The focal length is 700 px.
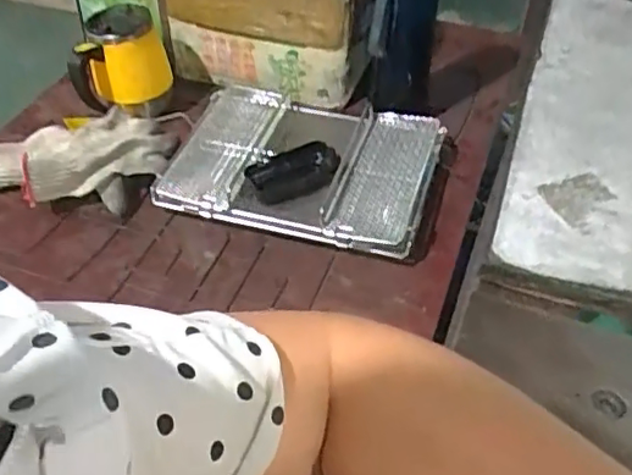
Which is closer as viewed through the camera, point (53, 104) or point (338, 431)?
point (338, 431)

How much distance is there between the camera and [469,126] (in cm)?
99.0

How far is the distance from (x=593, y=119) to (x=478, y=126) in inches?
17.84

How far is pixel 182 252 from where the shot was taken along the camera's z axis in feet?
2.571

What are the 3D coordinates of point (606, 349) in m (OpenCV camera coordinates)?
(0.158, 0.061, 0.384)

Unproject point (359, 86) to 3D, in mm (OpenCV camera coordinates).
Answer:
(62, -218, 1018)

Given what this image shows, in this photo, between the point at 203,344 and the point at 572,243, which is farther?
the point at 572,243

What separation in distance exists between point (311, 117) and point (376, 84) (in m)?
0.103

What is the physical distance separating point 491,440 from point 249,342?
0.350 ft

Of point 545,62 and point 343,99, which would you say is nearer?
point 545,62

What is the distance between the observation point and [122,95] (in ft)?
3.537

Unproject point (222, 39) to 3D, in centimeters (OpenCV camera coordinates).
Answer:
(-13.9, -29.4, 104.3)

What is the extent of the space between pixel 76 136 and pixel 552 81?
1.879ft

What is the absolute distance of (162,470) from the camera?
0.805 ft

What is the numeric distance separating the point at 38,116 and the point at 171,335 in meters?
0.852

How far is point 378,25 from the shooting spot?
2.816 ft

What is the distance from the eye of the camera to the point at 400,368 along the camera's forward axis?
30.3 cm

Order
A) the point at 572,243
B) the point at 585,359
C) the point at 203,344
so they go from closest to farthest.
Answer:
the point at 203,344 < the point at 585,359 < the point at 572,243

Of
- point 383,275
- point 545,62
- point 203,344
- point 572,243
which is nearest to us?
point 203,344

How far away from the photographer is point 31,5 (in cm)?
263.0

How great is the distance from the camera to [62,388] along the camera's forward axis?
20.0cm

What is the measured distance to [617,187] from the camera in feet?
1.624

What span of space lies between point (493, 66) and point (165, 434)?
37.84 inches
